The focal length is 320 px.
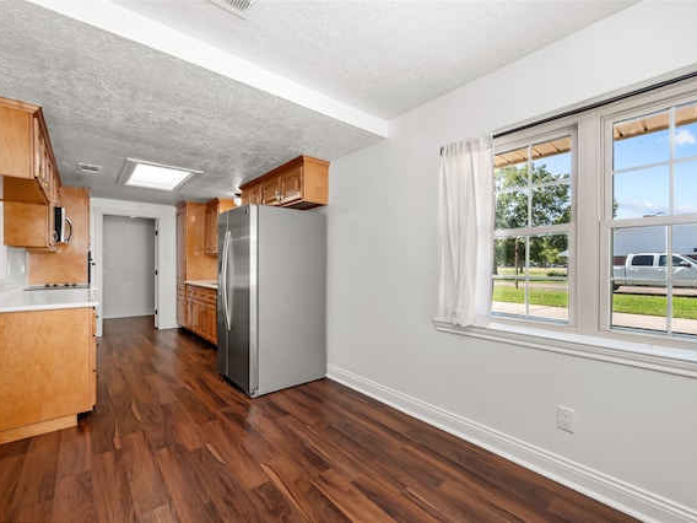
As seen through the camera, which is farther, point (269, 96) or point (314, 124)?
point (314, 124)

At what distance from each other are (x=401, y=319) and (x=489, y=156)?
4.86 feet

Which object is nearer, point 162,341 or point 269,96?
point 269,96

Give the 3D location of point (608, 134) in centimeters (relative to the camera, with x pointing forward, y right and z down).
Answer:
(182, 151, -74)

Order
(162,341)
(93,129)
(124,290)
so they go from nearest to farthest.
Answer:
(93,129) → (162,341) → (124,290)

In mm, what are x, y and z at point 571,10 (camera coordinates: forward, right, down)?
(1627, 1156, -1300)

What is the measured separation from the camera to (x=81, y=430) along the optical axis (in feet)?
8.11

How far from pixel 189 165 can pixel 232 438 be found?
9.71ft

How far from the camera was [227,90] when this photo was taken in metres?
2.17

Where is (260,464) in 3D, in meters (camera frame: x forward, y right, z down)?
(2.03, -0.55, 1.28)

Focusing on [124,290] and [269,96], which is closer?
[269,96]

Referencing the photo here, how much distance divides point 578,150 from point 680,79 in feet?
1.64

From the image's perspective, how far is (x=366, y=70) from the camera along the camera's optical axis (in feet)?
7.16

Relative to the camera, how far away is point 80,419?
2649mm

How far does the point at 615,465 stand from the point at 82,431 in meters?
3.49

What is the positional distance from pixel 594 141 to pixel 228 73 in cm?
226

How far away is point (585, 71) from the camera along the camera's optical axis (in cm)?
175

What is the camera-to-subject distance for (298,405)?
9.46 ft

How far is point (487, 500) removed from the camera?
1.70 m

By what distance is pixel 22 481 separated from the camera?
1.88 m

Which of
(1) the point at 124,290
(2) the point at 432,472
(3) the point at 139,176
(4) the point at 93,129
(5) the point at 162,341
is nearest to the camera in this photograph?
(2) the point at 432,472

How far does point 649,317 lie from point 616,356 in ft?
1.00

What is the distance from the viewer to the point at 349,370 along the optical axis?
337 cm
